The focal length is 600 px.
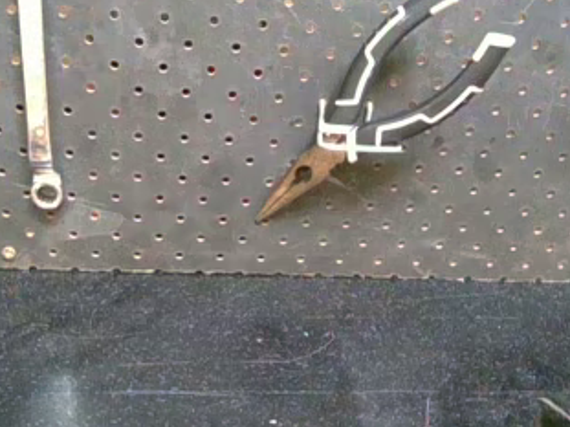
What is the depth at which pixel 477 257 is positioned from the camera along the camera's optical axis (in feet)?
1.33

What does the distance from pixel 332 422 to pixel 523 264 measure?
0.643ft

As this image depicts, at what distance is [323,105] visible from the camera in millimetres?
340

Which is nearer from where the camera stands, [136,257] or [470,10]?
[470,10]

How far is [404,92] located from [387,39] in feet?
0.13

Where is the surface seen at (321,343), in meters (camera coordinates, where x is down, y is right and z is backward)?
(0.073, 0.020, -0.337)

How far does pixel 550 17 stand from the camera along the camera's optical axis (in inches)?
13.36

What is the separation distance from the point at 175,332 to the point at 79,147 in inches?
4.62

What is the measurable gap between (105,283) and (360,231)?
16.2 cm

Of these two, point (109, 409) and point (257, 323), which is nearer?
point (109, 409)

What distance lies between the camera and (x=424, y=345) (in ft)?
1.14

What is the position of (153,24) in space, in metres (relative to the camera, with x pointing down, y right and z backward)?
(-0.098, -0.069, -0.305)

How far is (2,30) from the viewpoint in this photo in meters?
0.29

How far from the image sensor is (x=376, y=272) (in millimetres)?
399

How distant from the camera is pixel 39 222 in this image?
1.128ft

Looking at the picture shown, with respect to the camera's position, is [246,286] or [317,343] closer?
[317,343]

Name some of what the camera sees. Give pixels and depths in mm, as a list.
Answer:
- wrench (32, 54): 296 mm

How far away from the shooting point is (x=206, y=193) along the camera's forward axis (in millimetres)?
353
